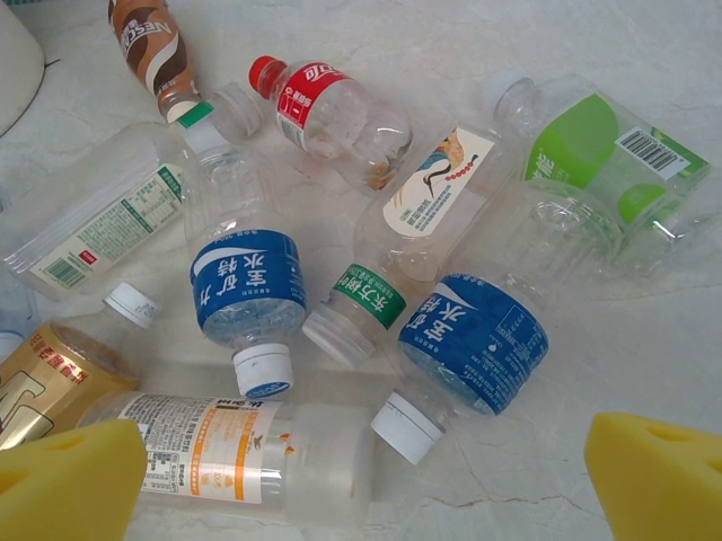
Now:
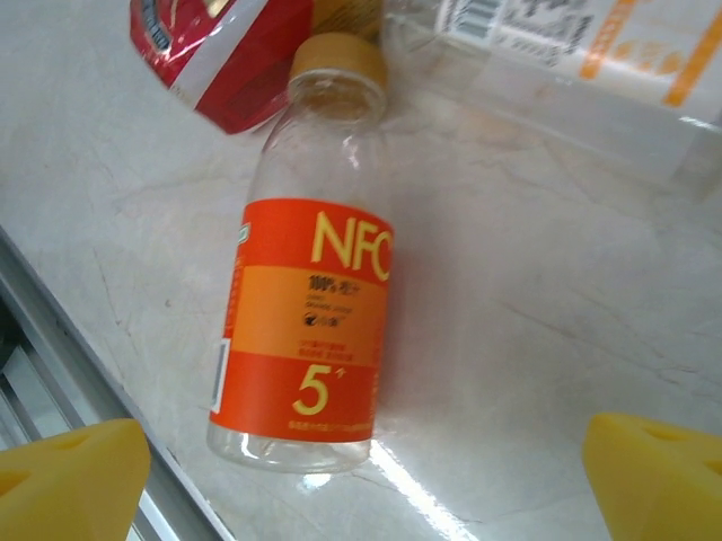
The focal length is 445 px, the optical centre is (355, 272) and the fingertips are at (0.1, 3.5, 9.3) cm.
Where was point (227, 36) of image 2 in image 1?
out of view
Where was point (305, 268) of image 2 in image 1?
out of view
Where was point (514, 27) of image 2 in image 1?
[149, 477]
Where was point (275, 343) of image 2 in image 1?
out of view
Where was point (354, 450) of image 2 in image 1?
out of view
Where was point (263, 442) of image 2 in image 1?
out of view
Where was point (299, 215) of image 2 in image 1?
out of view
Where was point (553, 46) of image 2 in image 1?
[172, 483]
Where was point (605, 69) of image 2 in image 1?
[202, 489]
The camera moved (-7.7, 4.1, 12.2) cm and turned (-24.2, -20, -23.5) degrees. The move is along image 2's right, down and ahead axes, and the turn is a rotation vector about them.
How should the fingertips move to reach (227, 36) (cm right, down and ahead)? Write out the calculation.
In image 1: out of view, so can't triangulate
Estimated depth ≈ 17.0 cm
Right of the camera = (x − centre x) × depth / focal length = (227 − 355) × 17.0 / 445 = -4.9 cm
Down from the camera = (y − centre y) × depth / focal length = (36 − 272) × 17.0 / 445 = -9.0 cm
Offset = (right, down, depth) − fingertips = (-4.9, -9.0, 17.0) − (0.1, 3.5, 9.3) = (-5.0, -12.5, 7.7) cm
If I closed now, would that point be between the fingertips? no
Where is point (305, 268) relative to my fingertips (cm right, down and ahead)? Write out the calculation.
In image 1: out of view, so can't triangulate
Estimated depth ≈ 13.9 cm
Right of the camera = (x − centre x) × depth / focal length = (305 − 355) × 13.9 / 445 = -1.6 cm
Down from the camera = (y − centre y) × depth / focal length = (268 − 272) × 13.9 / 445 = -0.1 cm
Offset = (right, down, depth) − fingertips = (-1.6, -0.1, 13.9) − (0.1, 3.5, 9.3) = (-1.7, -3.6, 4.6) cm
If I closed now, would that point be between the fingertips? no
